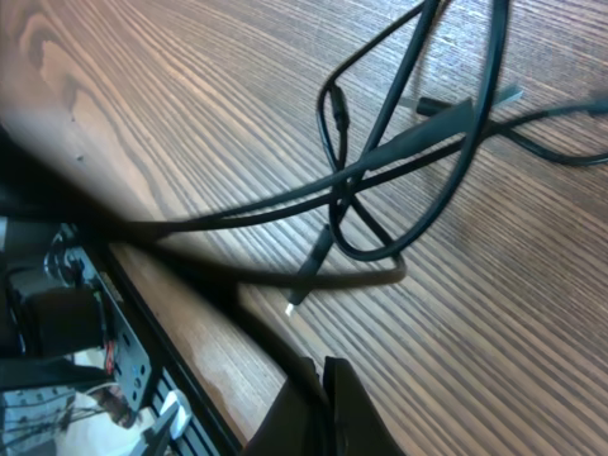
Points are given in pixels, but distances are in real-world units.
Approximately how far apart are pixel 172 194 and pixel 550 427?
11.96 inches

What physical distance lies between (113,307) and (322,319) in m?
0.229

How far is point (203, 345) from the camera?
33.9 centimetres

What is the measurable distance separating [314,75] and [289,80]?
20 mm

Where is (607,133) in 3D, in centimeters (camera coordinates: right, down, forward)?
(11.2, -3.5, 14.4)

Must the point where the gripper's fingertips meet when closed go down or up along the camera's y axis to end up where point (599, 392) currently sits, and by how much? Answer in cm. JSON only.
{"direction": "down", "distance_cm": 2.9}

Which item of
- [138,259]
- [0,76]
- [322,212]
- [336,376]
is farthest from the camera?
[0,76]

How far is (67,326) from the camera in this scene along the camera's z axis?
36.4 cm

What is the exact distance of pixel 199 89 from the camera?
1.029 feet

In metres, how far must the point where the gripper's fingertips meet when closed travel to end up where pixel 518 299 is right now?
0.115

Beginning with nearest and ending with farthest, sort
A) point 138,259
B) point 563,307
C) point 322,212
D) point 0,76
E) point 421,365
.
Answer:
point 563,307
point 421,365
point 322,212
point 138,259
point 0,76

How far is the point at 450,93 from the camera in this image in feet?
0.601

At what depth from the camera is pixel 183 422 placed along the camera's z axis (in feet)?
1.075

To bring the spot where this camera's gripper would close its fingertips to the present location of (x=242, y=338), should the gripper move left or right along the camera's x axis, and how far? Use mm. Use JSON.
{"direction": "left", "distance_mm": 49}

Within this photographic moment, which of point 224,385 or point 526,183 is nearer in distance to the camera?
point 526,183

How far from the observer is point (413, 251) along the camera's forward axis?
0.663ft

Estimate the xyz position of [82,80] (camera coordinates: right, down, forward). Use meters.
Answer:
(-0.243, -0.162, 0.461)

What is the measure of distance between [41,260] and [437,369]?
46.9 cm

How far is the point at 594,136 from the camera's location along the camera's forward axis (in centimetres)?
14.7

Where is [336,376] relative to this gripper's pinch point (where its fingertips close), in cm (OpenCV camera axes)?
(0.2, -0.6, -1.5)

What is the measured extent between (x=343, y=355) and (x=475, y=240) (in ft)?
0.344

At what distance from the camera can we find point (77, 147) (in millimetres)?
485

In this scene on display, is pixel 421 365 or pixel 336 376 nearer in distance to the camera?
pixel 336 376

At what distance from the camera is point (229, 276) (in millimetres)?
306

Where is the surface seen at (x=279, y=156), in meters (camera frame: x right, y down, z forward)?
(-0.015, -0.045, 0.262)

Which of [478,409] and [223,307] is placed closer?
[478,409]
